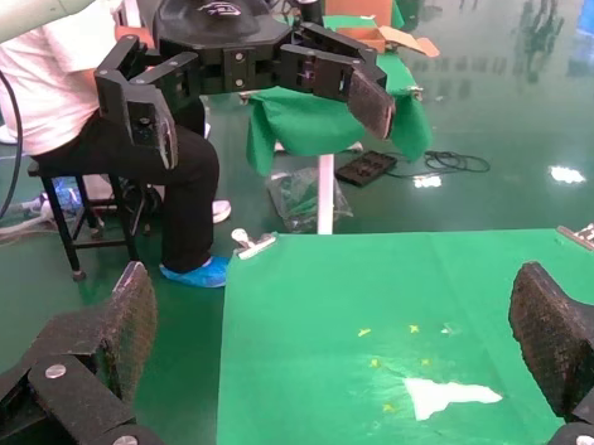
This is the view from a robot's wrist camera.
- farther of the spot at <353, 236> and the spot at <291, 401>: spot at <353, 236>
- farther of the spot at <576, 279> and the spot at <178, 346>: spot at <178, 346>
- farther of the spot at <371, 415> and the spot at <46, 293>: spot at <46, 293>
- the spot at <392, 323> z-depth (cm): 75
